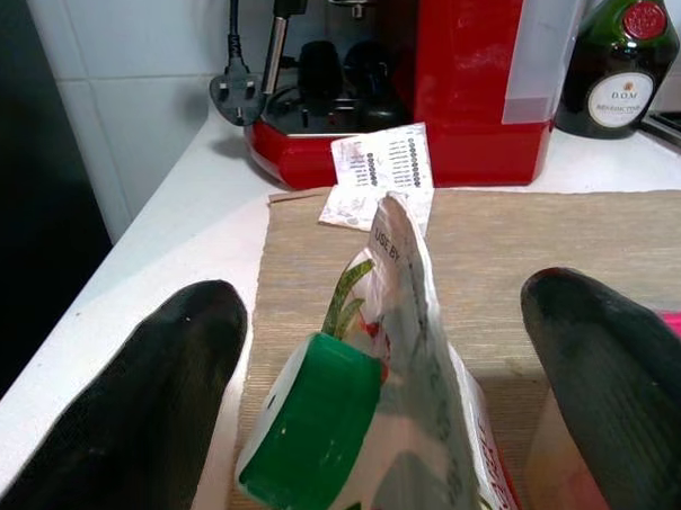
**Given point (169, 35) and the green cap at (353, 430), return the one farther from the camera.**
point (169, 35)

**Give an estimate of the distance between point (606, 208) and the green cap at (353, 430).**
0.319 m

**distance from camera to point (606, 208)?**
0.332 m

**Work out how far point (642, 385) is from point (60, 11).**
0.606 m

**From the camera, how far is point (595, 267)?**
0.267 m

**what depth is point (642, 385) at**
0.063 m

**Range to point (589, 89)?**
0.442 m

